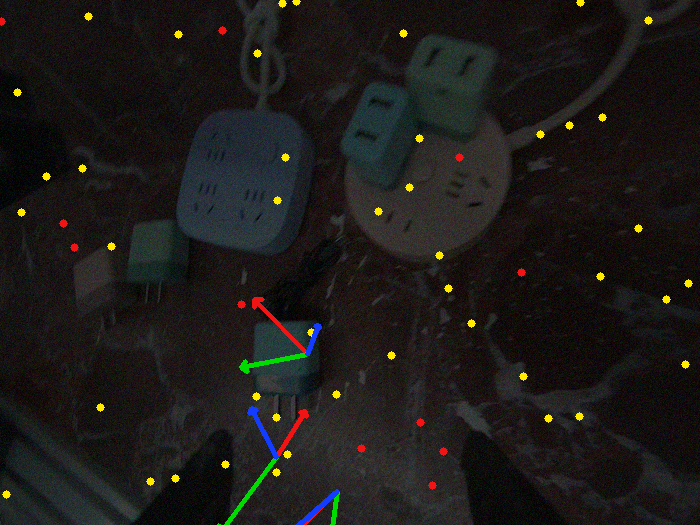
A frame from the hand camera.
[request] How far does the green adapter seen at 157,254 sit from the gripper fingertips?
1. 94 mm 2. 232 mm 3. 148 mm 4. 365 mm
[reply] 2.
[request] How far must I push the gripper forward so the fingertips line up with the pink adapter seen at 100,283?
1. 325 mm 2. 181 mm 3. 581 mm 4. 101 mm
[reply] 2.
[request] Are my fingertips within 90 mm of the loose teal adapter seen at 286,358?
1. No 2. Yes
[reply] 1.
